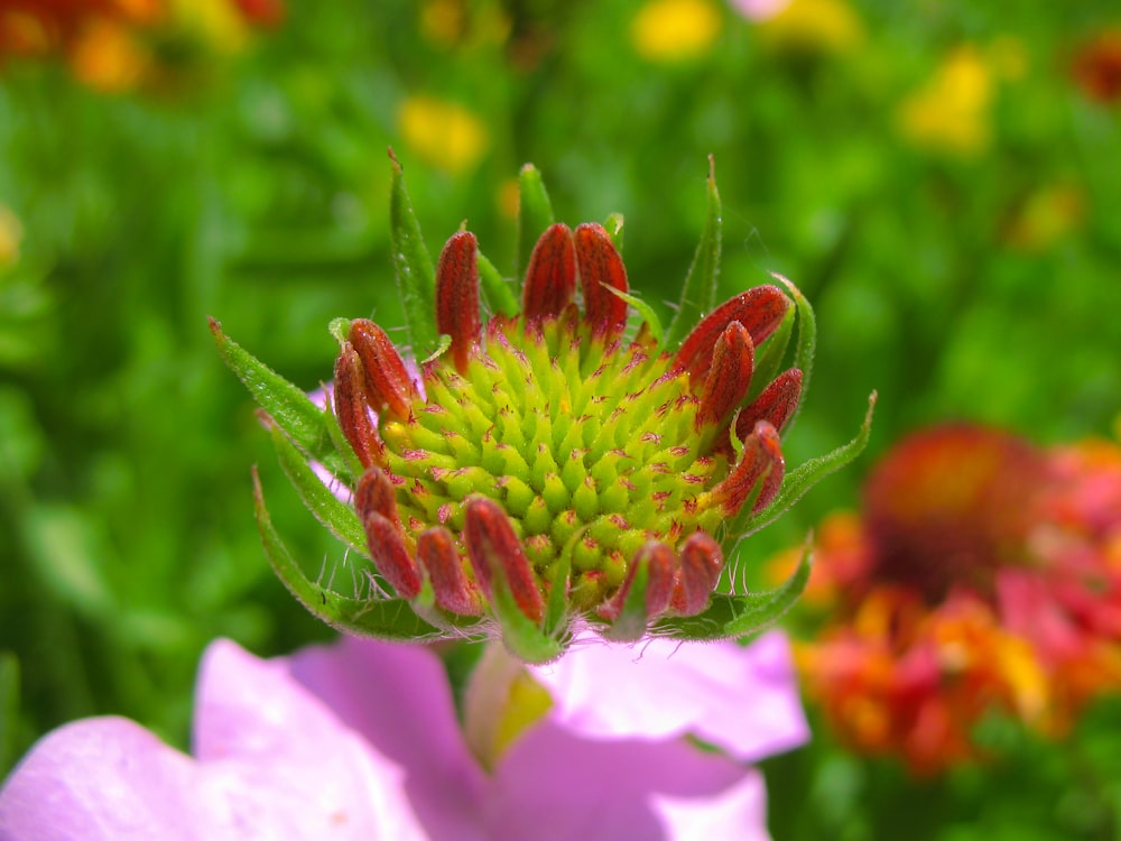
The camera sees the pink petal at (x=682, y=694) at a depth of 8.3 centimeters.
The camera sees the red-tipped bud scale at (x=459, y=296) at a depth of 6.9 centimeters.
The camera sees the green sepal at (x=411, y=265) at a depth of 7.1 centimeters.
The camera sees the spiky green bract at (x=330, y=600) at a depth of 6.3 centimeters.
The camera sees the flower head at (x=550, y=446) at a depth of 7.1 centimeters.
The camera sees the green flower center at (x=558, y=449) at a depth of 7.1 centimeters.
